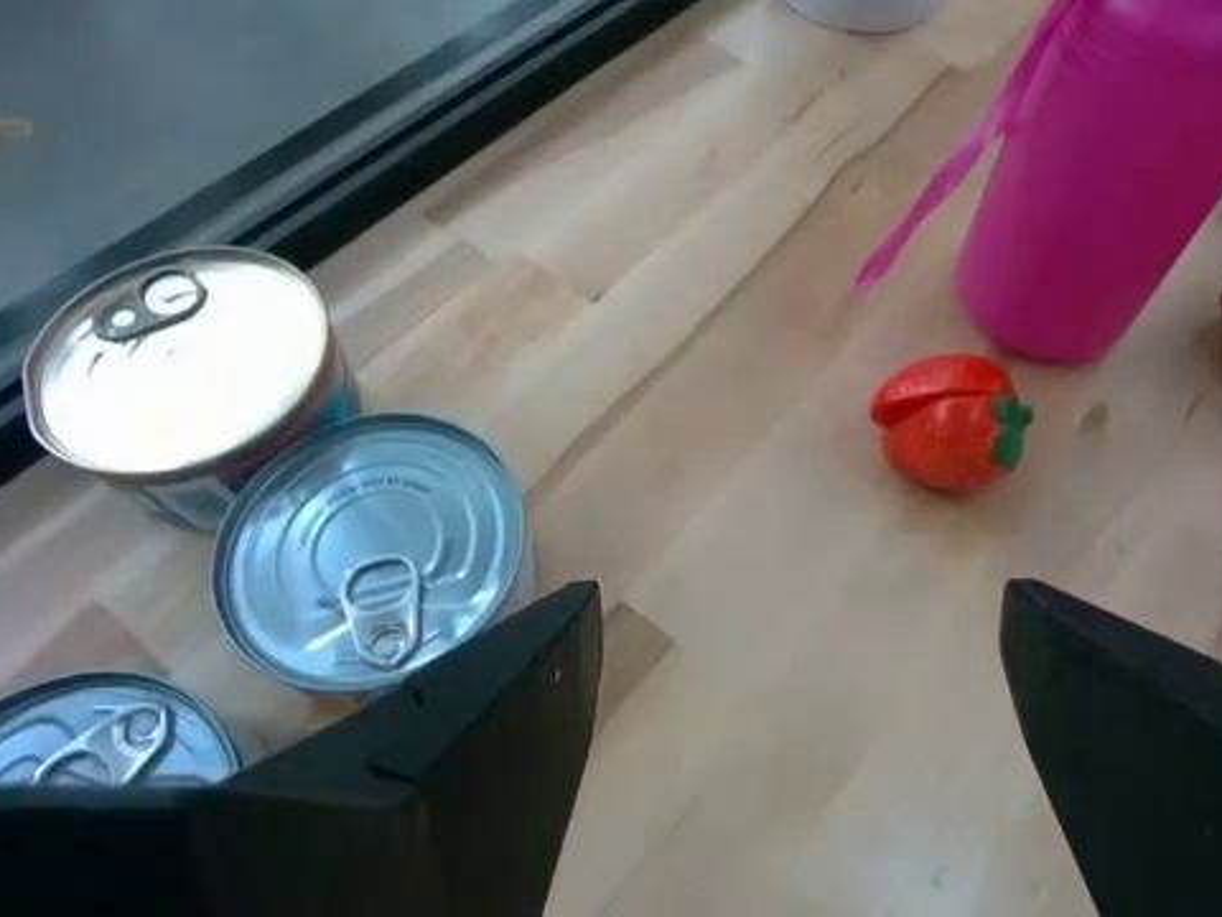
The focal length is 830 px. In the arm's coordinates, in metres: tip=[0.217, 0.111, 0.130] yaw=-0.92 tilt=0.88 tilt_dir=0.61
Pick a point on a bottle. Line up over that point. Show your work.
Bottle: pixel (1151, 87)
Where the gripper would land: (747, 792)
Error right in the picture ≈ 0.103 m
Error up in the picture ≈ 0.159 m
Picture right, in the arm's axes = (cos(yaw), sin(yaw)) = (cos(-0.92), sin(-0.92)) = (0.606, -0.796)
Picture up, in the arm's axes = (-sin(yaw), cos(yaw)) = (0.796, 0.606)
Move = error right × picture right + error up × picture up = 0.103 × (0.606, -0.796) + 0.159 × (0.796, 0.606) = (0.189, 0.014) m
New position = tip + move = (0.217, 0.111) + (0.189, 0.014) = (0.406, 0.125) m
Length of the move = √(0.189² + 0.014²) = 0.190 m
Lined up before moving (within 0.02 m)? 0.190 ≥ 0.02, so no
